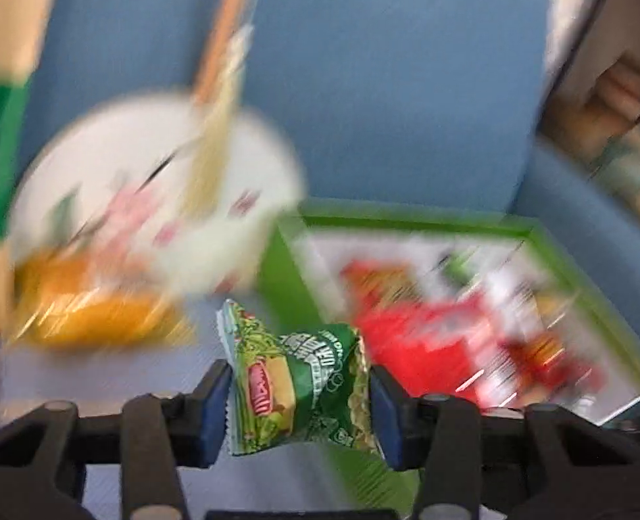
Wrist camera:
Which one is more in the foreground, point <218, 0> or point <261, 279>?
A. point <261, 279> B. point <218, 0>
B. point <218, 0>

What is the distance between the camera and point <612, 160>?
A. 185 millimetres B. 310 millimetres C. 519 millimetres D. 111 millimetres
C. 519 millimetres

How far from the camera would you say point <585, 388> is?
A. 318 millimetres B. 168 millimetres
A. 318 millimetres

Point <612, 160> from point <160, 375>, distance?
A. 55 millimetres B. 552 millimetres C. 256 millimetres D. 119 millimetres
B. 552 millimetres

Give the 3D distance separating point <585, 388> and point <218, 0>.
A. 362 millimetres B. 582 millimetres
A. 362 millimetres

